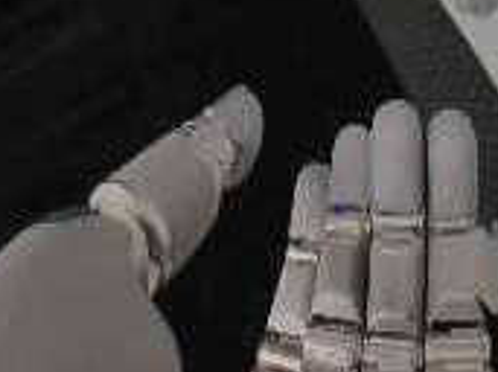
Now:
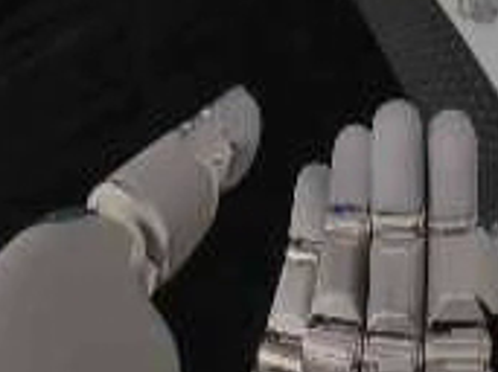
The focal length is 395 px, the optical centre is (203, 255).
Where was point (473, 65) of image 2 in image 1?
[471, 59]
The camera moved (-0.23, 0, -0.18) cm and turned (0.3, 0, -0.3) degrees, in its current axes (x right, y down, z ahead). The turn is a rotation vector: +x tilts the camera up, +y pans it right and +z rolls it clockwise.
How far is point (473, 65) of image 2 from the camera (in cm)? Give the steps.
Match in image 1: (471, 59)
Lens distortion: too large to triangulate
Estimated depth ≈ 22.5 cm
